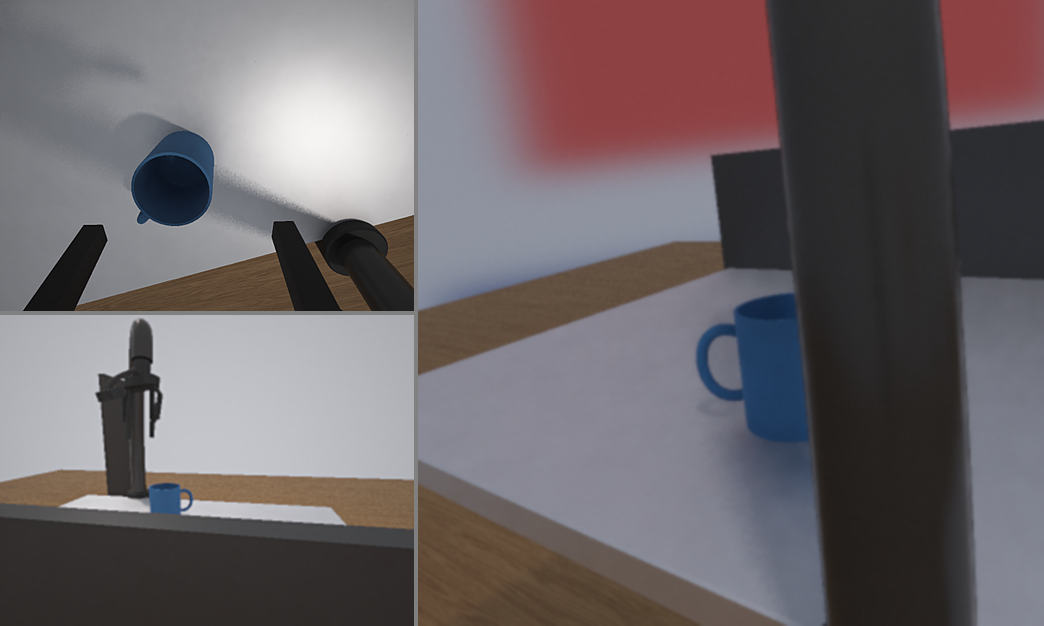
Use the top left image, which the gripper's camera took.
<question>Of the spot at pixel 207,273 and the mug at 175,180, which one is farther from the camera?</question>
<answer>Probably the spot at pixel 207,273.</answer>
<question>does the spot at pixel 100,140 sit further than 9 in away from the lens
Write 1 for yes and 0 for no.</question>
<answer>1</answer>
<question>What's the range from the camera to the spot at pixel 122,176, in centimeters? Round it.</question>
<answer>Its depth is about 35 cm.</answer>
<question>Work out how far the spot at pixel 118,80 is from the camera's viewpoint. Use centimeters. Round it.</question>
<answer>31 cm or so.</answer>
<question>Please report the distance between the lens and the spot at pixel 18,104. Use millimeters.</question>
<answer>Close to 324 mm.</answer>
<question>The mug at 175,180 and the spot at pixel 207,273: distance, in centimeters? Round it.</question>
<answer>Around 112 cm.</answer>
